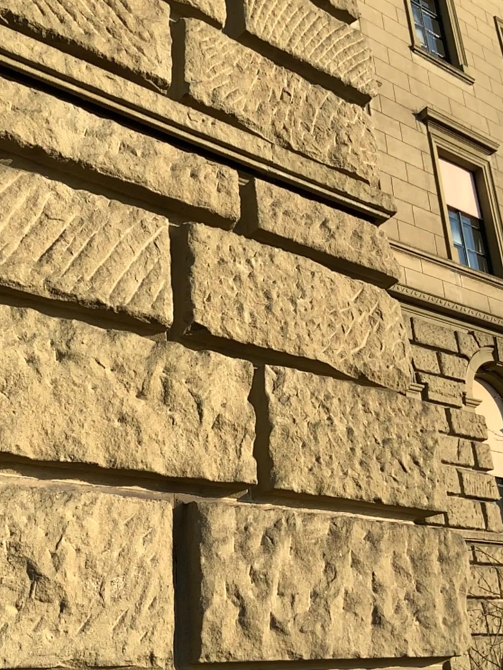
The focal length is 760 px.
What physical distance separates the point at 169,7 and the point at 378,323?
1.54m

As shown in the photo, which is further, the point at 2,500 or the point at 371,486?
the point at 371,486

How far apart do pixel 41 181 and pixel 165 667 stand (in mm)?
1505

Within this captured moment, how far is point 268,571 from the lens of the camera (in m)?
2.26

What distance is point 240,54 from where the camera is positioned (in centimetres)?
327

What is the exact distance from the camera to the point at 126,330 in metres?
2.36

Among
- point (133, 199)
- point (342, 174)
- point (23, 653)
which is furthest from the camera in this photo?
point (342, 174)

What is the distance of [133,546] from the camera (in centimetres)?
207

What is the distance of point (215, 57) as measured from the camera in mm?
3142

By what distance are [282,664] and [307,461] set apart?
25.0 inches

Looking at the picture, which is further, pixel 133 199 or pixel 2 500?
pixel 133 199

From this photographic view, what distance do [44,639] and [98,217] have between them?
4.27 ft

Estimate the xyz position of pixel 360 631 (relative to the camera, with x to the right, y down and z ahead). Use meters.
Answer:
(0.34, 0.94, 2.38)

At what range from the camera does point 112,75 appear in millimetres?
2731

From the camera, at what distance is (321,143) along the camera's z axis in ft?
11.1

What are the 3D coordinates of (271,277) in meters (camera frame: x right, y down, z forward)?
(0.08, -0.21, 2.82)

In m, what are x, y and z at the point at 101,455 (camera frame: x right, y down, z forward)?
(-0.42, 0.34, 2.11)

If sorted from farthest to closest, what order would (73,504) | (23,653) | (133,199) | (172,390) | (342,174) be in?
(342,174) → (133,199) → (172,390) → (73,504) → (23,653)

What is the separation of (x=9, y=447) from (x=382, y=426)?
1.41 m

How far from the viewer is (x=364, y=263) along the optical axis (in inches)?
127

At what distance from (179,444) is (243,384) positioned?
35 centimetres

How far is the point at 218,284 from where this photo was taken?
104 inches
